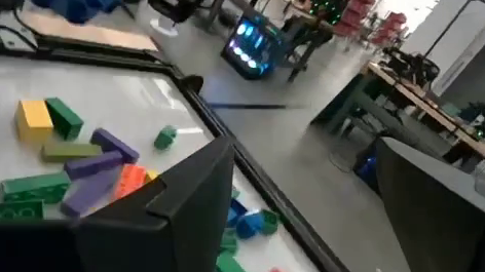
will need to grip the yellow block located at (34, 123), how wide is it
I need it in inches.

1.9 in.

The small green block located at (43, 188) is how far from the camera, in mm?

375 mm.

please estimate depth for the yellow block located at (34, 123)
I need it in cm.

44.7 cm.

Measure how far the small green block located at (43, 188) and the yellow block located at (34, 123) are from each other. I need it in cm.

11.7 cm.

